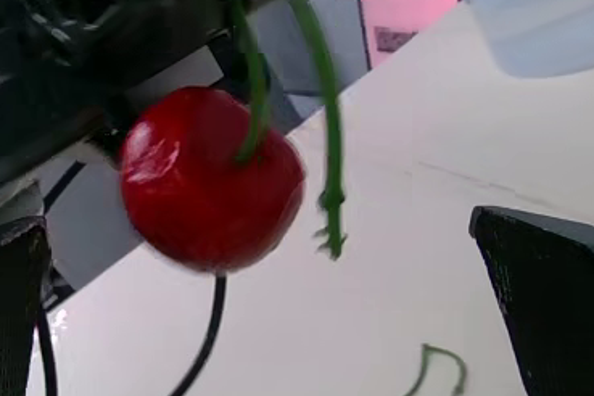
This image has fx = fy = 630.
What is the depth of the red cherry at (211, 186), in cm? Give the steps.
Actual span ≈ 2.6 cm
Opposite edges: (134, 126), (279, 239)
Apparent span = √((279 - 134)² + (239 - 126)²) = 184 px
Depth = focal length × actual span / apparent span = 630 × 2.6 / 184 = 8.9 cm
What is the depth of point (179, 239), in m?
0.086
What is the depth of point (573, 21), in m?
0.477
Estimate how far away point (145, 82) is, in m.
0.110
